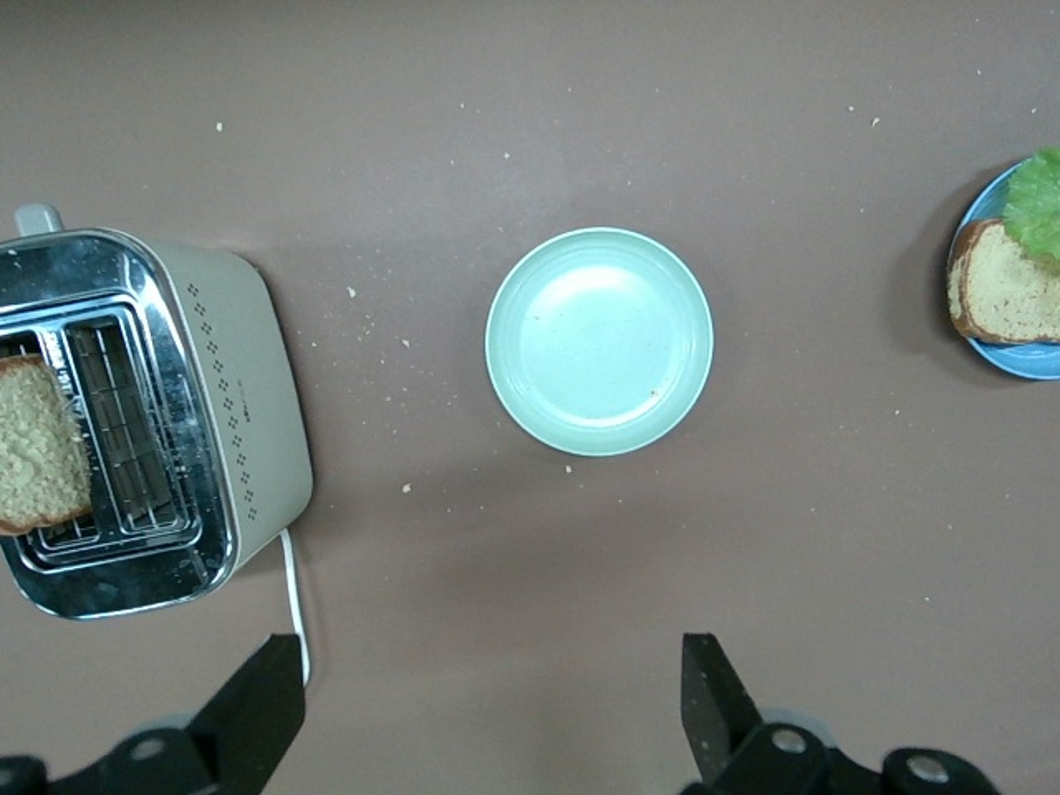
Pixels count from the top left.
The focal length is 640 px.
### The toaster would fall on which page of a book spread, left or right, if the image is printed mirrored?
right

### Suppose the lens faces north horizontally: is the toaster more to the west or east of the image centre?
west

